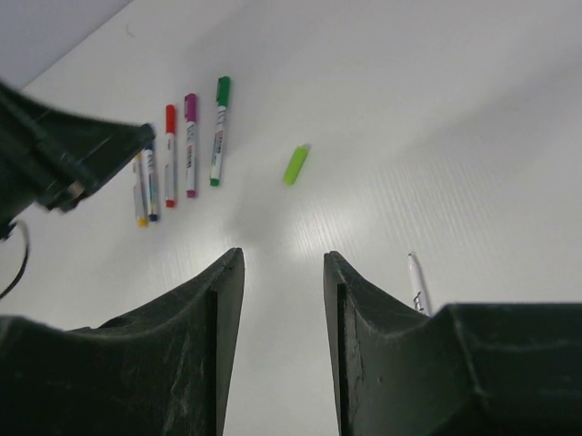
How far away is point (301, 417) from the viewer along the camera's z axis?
32.4 centimetres

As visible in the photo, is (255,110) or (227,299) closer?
(227,299)

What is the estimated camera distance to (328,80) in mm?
384

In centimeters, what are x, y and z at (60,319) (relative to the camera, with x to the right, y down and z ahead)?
(-33.3, 14.6, 49.6)

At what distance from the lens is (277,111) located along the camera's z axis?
1.328 ft

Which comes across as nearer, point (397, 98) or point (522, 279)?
point (522, 279)

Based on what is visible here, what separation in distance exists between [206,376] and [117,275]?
431 millimetres

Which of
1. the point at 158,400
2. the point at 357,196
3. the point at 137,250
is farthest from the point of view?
the point at 137,250

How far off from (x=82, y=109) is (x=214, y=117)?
28.1cm

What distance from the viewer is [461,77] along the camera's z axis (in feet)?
1.062

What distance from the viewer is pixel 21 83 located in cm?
66.5

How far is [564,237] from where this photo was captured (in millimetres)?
267

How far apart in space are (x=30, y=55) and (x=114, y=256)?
0.428m

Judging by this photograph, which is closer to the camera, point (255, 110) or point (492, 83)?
point (492, 83)

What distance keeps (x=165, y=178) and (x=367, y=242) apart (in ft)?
0.889

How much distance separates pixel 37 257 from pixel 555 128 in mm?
677

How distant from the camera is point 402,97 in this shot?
34.4 centimetres

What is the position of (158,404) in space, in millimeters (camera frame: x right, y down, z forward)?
(-24, 33, 62)

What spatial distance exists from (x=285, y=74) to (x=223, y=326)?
0.362 meters

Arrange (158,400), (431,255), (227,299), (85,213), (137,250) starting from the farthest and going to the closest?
(85,213) → (137,250) → (431,255) → (227,299) → (158,400)

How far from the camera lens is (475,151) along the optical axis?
0.306 meters

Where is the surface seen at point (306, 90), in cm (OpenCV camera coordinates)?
(0.9, -13.8, 39.4)

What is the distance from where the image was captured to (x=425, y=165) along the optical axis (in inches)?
12.68
